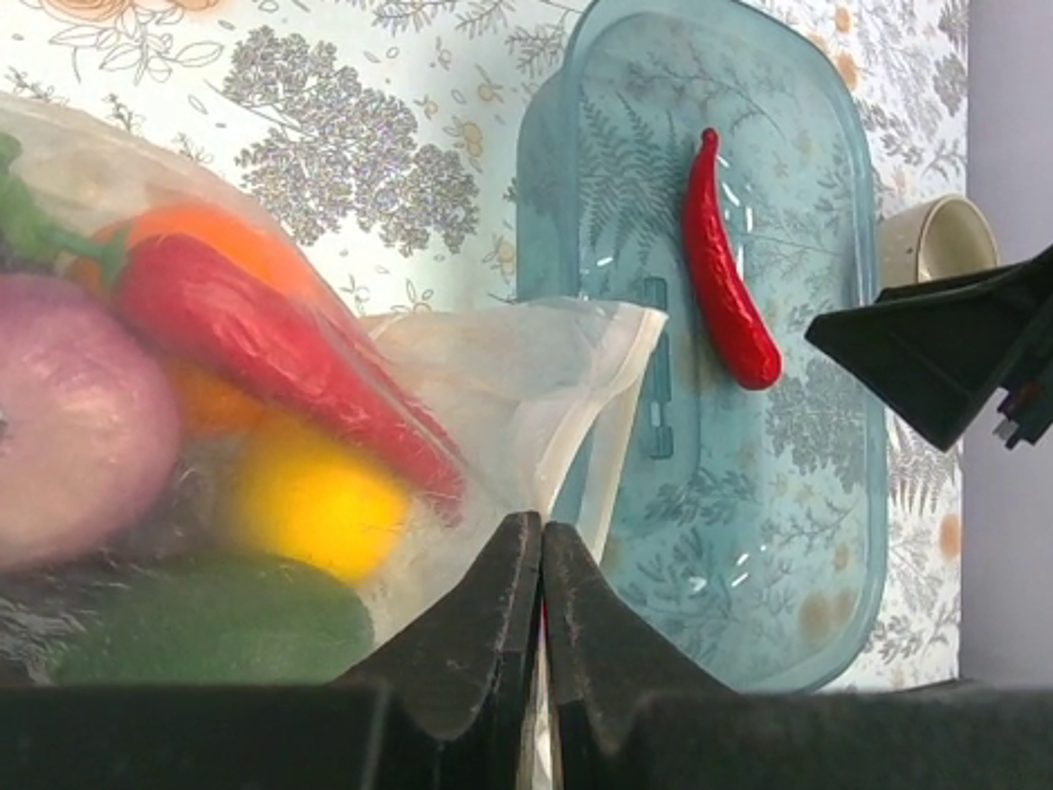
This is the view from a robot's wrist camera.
When handing tools across in bottom-to-top image order, which of the green fruit at pixel <203, 618> or the yellow lemon passes over last?

the yellow lemon

If sunlight bounced off a mirror at the red chili at pixel <742, 342> and landed on the purple fruit at pixel <14, 427>, which way in the frame would the reflected light travel, right or left?

left

Suppose the wrist-camera picture is spun 180 degrees. Of the yellow lemon or the red chili at pixel <742, 342>, which ends up closer to the image's bottom?

the red chili

If the photo were flipped vertically, which side would the yellow lemon be on, left or right?

left

Rebuilding this photo as paper cutout layers, should the green fruit at pixel <203, 618> be placed behind the red chili at pixel <742, 342>?

no

Scanning this photo from top to bottom, which of the green fruit at pixel <203, 618> or the purple fruit at pixel <14, 427> do you reach last?

the green fruit

